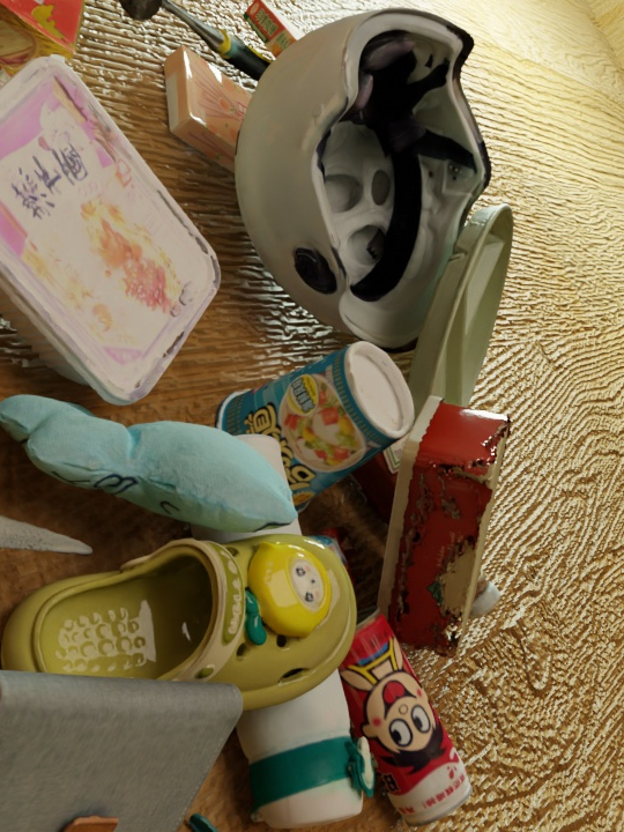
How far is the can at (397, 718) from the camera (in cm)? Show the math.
Edges: (358, 627), (455, 810)
Actual span across the view ≈ 13.5 cm
Span in pixels = √((455 − 358)² + (810 − 627)²) = 207 px
Focal length ≈ 1060 px
Depth = focal length × actual span ÷ span in pixels = 1060 × 13.5 ÷ 207 = 69.1 cm
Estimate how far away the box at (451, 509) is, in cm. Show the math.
Edges: (461, 406), (413, 646)
Actual span across the view ≈ 17.0 cm
Span in pixels = √((461 − 413)² + (646 − 406)²) = 245 px
Depth = focal length × actual span ÷ span in pixels = 1060 × 17.0 ÷ 245 = 73.6 cm
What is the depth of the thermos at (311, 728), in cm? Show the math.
Edges: (239, 435), (323, 825)
Actual span across the view ≈ 23.4 cm
Span in pixels = √((323 − 239)² + (825 − 435)²) = 399 px
Depth = focal length × actual span ÷ span in pixels = 1060 × 23.4 ÷ 399 = 62.2 cm
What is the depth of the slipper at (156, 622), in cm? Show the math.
Edges: (6, 622), (357, 622)
Actual span across the view ≈ 17.6 cm
Span in pixels = 357 − 6 = 351 px
Depth = focal length × actual span ÷ span in pixels = 1060 × 17.6 ÷ 351 = 53.2 cm
